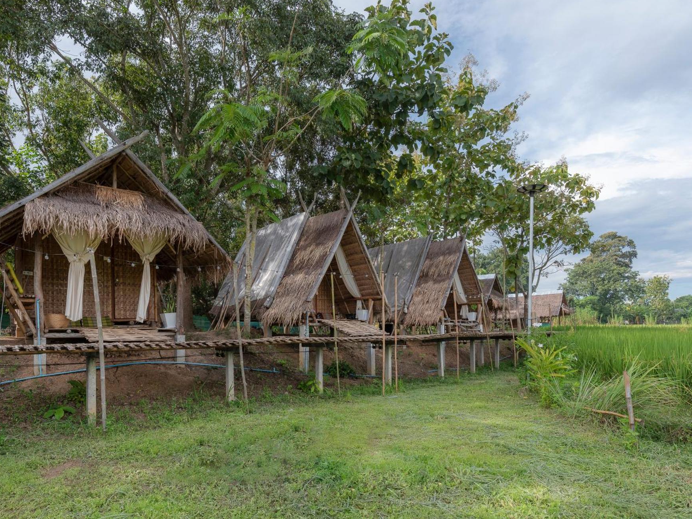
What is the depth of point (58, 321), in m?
7.340
